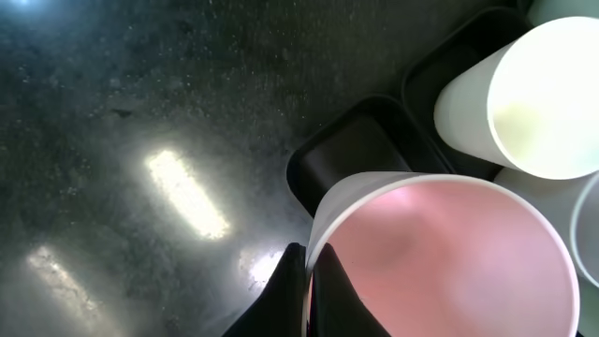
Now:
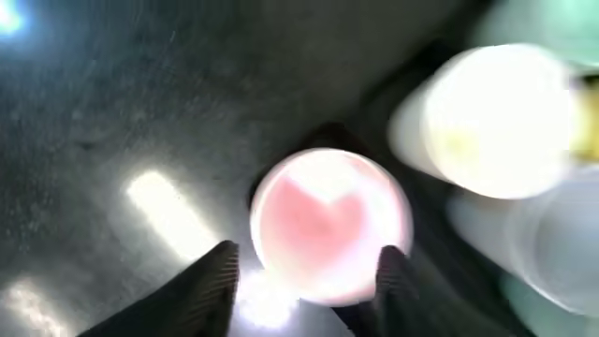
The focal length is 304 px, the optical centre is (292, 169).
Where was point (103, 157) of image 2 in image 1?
[139, 125]
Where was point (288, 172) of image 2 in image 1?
moved
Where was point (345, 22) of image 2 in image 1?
out of view
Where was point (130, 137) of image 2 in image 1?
[167, 105]
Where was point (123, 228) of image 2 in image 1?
[158, 197]
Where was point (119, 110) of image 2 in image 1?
[156, 78]
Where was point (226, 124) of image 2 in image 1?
[264, 96]
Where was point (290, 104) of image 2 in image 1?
[330, 76]
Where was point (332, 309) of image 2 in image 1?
hidden
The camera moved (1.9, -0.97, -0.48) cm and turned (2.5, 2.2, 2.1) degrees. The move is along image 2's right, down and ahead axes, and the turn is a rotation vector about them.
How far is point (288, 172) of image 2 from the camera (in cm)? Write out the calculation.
Same point in image 1: it moved, so can't triangulate
Depth by eye ≈ 15.4 cm
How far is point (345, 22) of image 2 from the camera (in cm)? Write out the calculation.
Same point in image 1: out of view, so can't triangulate
Depth by eye ≈ 24.1 cm
